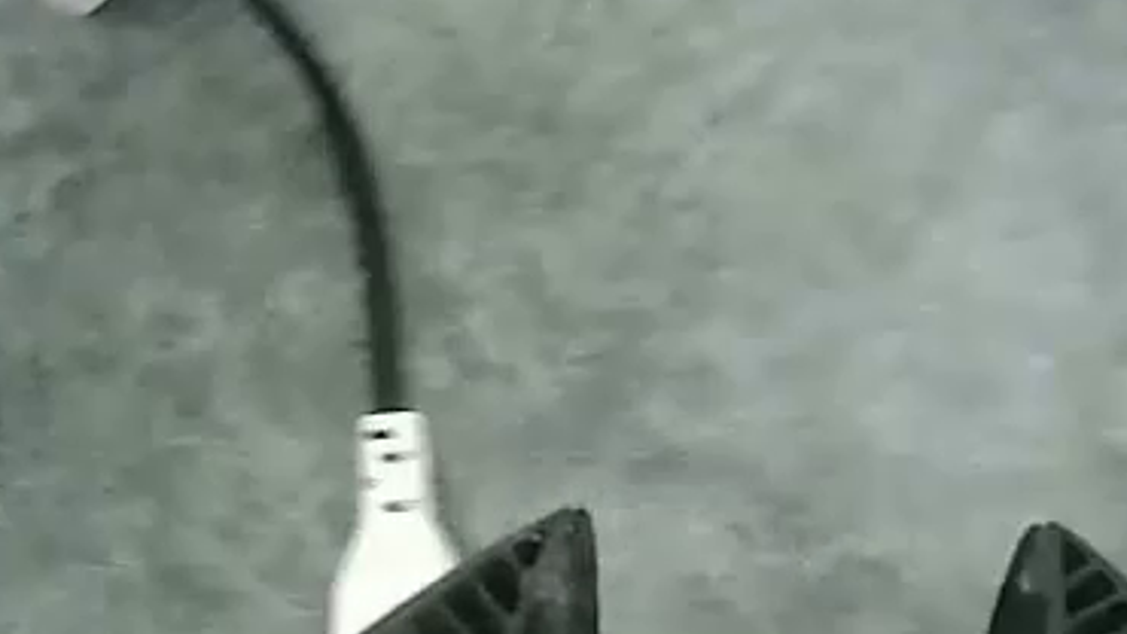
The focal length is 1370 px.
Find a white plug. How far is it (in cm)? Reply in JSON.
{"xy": [400, 550], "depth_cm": 21.0}
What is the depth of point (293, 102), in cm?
21.5
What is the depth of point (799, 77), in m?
0.236
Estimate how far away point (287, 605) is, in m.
0.207
